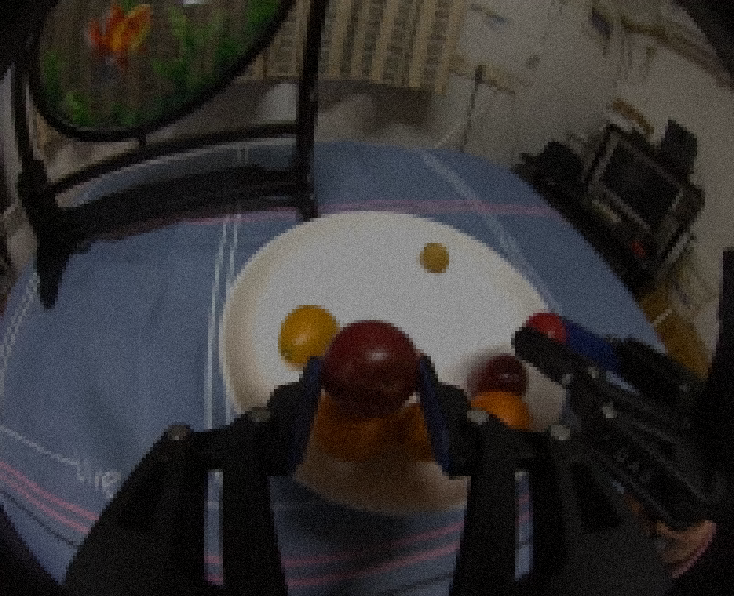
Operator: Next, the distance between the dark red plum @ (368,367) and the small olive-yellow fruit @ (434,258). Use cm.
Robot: 16.8 centimeters
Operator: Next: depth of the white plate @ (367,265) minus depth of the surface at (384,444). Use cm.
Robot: 12.2 centimeters
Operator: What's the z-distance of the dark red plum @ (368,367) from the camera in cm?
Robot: 9.8 centimeters
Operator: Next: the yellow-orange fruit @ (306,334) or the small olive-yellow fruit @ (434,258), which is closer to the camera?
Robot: The yellow-orange fruit
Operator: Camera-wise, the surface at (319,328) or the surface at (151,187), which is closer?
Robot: The surface at (319,328)
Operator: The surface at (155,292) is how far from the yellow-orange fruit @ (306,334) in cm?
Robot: 15.4 centimeters
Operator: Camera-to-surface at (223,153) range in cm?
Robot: 38.5 centimeters
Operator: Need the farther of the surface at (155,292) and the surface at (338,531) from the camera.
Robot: The surface at (155,292)
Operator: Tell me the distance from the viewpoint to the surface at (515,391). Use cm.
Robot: 15.1 centimeters
